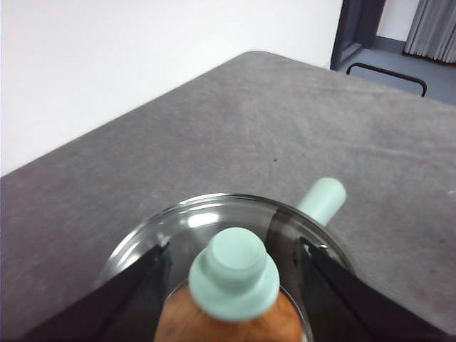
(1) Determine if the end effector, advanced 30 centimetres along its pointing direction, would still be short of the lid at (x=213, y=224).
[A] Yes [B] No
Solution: [B] No
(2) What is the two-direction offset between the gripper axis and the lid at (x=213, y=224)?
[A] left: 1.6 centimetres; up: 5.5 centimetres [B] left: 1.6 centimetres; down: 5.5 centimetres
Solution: [B] left: 1.6 centimetres; down: 5.5 centimetres
